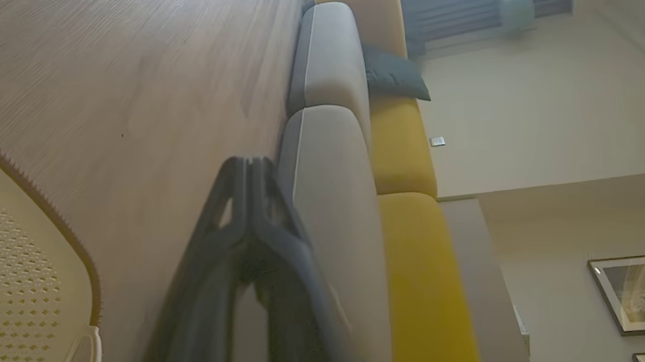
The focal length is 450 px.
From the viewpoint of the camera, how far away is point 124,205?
0.793 m

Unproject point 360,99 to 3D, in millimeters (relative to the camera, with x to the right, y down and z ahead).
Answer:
(174, -392, 2124)

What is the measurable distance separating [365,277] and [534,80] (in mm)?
2608

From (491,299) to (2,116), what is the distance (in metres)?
2.178

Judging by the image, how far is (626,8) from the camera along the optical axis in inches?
142.22

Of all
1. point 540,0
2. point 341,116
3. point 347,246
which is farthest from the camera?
point 540,0

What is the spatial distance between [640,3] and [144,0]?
12.720ft

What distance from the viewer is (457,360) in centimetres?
166.3

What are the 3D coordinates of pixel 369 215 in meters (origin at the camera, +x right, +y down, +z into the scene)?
(0.155, 0.118, 1.620)

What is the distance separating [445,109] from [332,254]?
7.254 ft

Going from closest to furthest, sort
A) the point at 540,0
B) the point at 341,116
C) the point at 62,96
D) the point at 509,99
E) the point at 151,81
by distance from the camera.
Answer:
the point at 62,96
the point at 151,81
the point at 341,116
the point at 509,99
the point at 540,0

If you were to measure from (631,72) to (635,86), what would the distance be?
0.176 meters

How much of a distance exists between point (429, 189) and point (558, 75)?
1.670 m

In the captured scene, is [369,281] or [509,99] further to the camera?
[509,99]

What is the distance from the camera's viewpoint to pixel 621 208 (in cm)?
268.6

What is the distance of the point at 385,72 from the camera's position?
278.9cm

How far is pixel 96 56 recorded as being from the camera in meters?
0.742

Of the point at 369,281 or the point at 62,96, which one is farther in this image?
the point at 369,281

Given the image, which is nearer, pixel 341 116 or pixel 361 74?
pixel 341 116

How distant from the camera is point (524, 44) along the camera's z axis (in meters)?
3.666

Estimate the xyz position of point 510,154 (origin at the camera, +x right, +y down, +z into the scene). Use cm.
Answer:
(111.5, -17.0, 282.7)

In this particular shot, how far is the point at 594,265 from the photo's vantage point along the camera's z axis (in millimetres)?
2496

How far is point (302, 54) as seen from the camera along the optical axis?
232.2 cm
